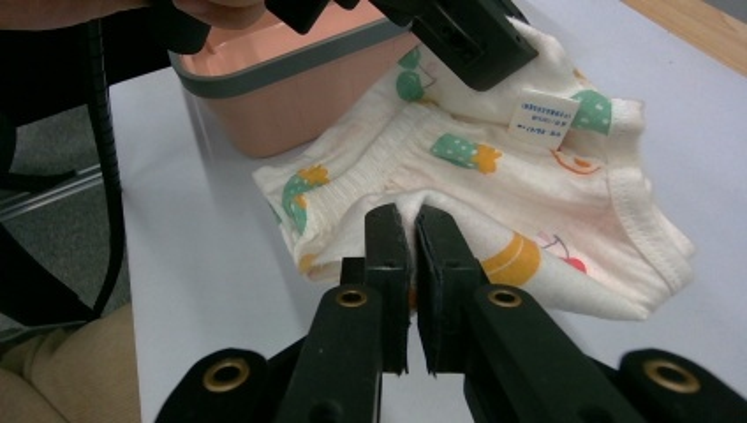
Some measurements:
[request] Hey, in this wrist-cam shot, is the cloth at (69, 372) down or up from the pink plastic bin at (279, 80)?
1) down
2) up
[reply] 1)
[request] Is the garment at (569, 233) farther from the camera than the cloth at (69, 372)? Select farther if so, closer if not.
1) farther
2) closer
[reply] 2)
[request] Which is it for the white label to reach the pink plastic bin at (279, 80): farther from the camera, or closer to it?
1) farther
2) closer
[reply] 1)
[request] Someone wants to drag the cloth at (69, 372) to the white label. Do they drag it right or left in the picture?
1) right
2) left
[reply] 1)
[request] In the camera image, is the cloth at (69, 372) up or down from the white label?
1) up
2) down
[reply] 2)
